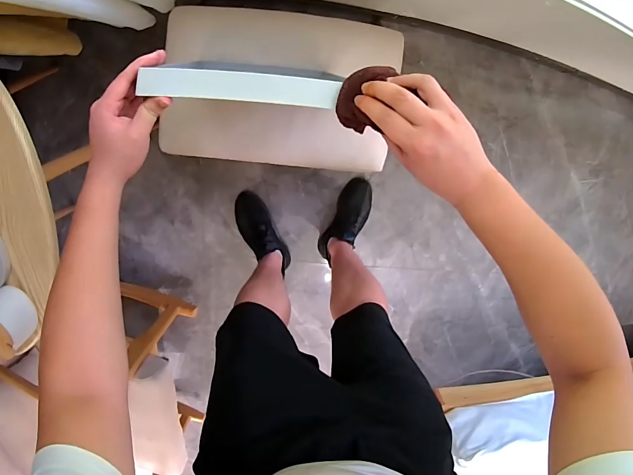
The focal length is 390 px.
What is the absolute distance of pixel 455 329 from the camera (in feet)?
4.892

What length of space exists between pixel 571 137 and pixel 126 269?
5.694ft

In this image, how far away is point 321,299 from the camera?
1.321 meters

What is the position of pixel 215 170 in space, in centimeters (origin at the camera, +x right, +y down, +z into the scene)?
(-31.0, -20.2, 115.4)

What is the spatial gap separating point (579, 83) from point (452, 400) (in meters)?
1.234

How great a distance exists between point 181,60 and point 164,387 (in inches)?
33.88

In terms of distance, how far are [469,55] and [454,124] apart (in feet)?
3.151

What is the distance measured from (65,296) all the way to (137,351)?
29.42 inches

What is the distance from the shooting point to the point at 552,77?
42.85 inches

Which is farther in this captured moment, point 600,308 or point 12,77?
point 12,77

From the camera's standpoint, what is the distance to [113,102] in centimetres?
34.9

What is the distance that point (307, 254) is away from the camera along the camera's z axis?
1.277m

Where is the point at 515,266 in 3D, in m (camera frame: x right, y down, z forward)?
(0.187, 0.030, 0.332)

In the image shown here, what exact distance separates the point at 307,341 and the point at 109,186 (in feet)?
3.839

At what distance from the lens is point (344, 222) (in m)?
1.157

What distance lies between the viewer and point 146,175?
3.860ft

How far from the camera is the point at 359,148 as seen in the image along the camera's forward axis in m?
0.756

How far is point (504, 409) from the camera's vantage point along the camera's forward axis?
111.9 cm

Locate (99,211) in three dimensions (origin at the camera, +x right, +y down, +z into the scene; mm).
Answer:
(-231, -23, 366)
